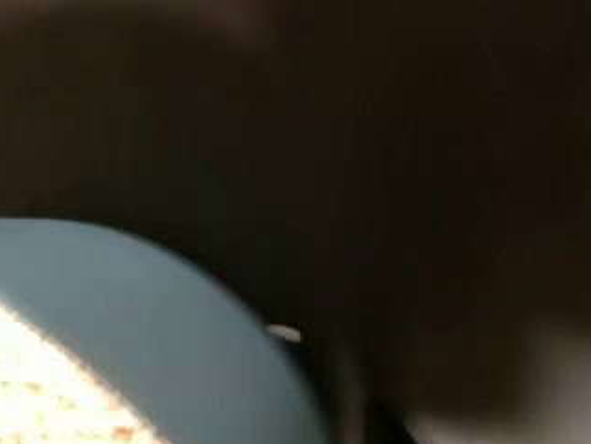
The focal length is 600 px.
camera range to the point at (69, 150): 10.7 cm
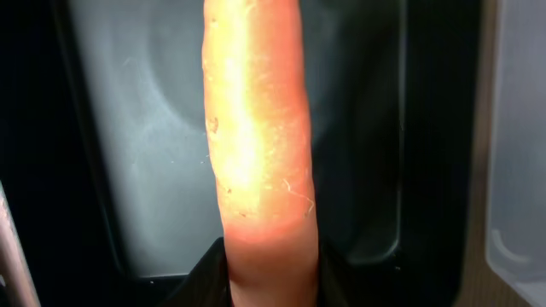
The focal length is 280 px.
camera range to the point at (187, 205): 15.2 cm
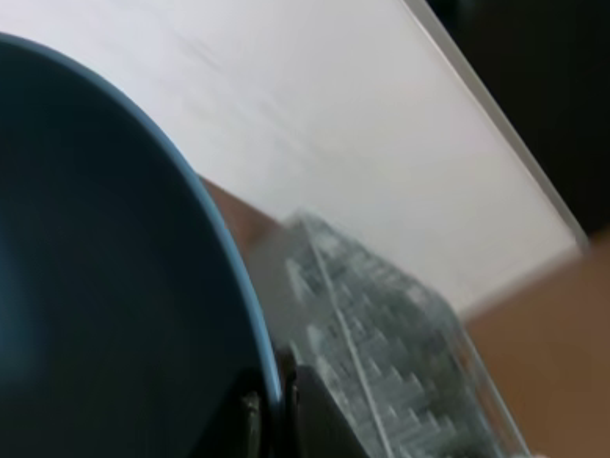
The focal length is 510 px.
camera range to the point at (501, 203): 97.6 cm
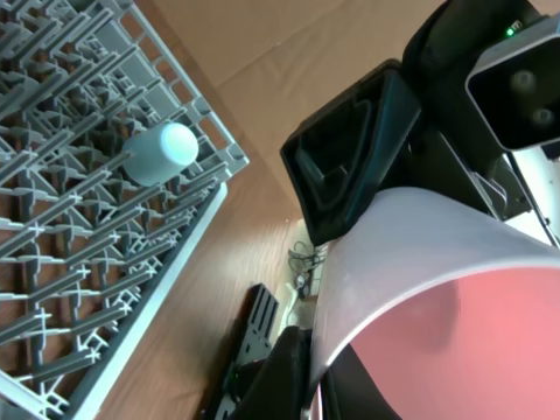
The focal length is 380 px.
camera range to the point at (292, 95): 85.6 cm
